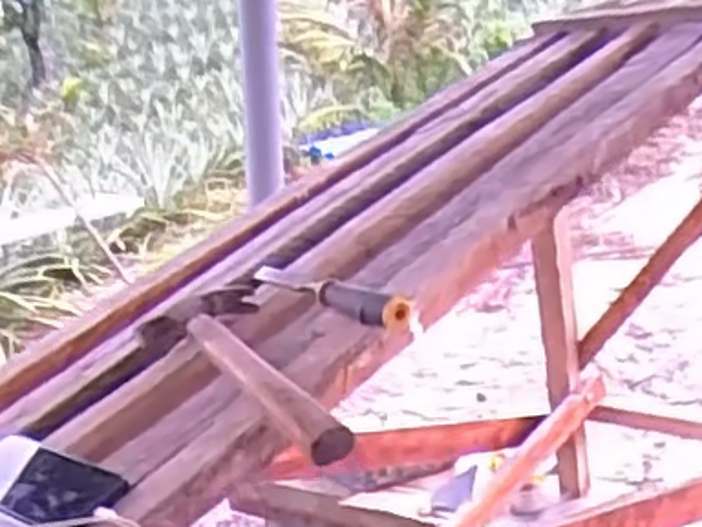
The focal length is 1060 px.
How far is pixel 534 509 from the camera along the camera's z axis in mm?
2220

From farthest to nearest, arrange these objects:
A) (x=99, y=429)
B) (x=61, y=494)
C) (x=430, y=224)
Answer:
(x=430, y=224)
(x=99, y=429)
(x=61, y=494)

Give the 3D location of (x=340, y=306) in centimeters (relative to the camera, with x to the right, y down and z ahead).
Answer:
(-1.1, 4.3, 103.4)

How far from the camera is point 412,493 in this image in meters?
2.254

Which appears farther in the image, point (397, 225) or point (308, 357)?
point (397, 225)

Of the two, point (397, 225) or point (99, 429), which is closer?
point (99, 429)

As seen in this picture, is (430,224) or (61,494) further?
(430,224)

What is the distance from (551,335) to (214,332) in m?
1.156

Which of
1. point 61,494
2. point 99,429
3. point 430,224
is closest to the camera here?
point 61,494

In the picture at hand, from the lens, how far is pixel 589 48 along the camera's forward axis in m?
1.615

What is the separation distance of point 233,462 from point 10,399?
315 millimetres

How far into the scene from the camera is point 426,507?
2.230 metres

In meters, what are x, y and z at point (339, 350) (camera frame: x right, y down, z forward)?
(-0.011, 0.079, 0.947)

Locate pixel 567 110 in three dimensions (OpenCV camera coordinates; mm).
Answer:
(270, -189, 1394)

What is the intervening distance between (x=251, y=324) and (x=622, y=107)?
568 millimetres

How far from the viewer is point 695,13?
1.586 m

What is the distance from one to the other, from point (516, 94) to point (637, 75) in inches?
6.45

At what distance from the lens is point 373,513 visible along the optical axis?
2.266 m

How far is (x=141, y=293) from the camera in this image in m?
1.175

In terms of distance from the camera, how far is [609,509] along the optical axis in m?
1.119

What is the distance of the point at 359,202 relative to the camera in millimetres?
1301

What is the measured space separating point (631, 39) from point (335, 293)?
76.9 cm

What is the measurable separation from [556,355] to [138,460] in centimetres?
136.5
